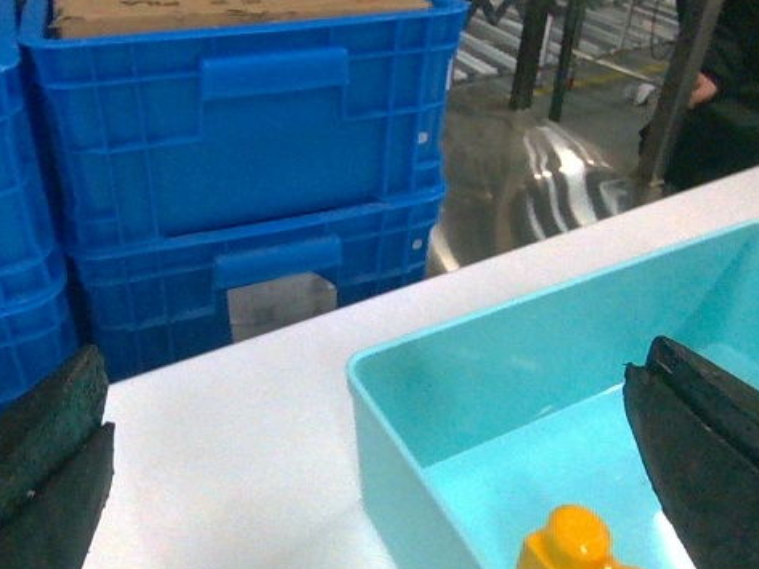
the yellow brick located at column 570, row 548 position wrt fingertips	0.097 m to the right, 0.190 m down, 0.085 m forward
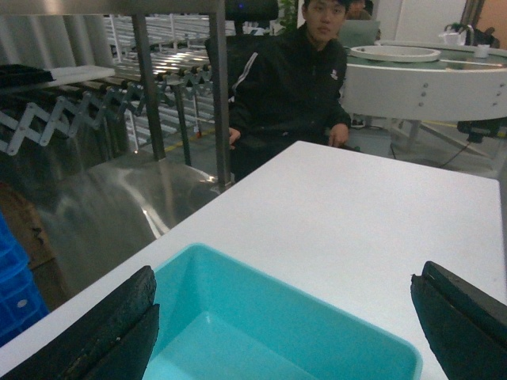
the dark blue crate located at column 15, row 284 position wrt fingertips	0.317 m to the left, 0.228 m down, 0.218 m forward
